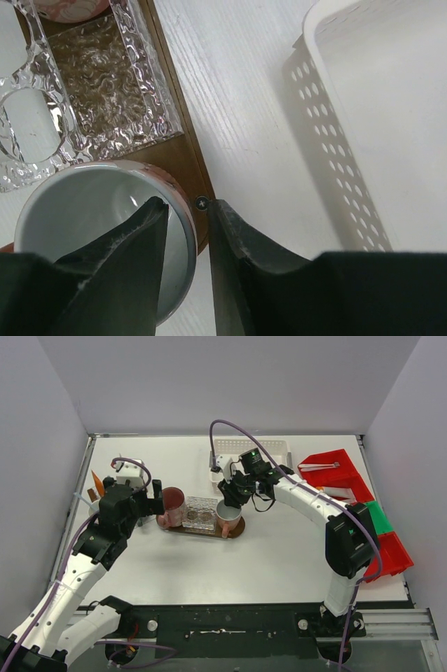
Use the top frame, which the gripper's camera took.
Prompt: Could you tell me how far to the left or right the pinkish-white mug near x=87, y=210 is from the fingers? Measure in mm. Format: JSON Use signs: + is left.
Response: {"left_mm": 57}

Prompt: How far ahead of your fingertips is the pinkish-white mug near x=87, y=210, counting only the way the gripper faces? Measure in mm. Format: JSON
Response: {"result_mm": 8}

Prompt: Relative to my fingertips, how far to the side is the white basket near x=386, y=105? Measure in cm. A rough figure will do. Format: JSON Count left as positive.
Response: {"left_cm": -16}

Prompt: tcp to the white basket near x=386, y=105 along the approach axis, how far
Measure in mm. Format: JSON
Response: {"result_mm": 115}

